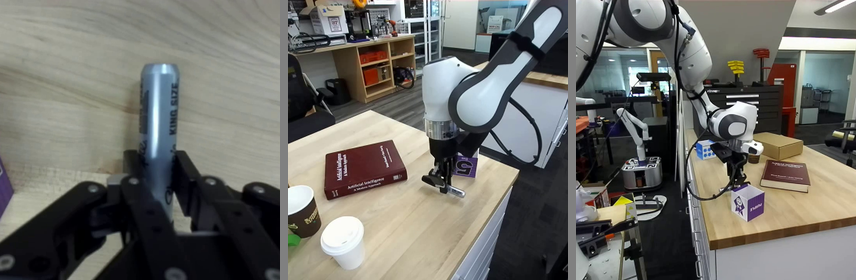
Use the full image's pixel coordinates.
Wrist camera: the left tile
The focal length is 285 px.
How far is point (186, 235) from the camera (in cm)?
9.7
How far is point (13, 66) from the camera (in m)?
0.167
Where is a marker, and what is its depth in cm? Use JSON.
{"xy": [159, 105], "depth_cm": 14.9}
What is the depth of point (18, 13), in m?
0.160
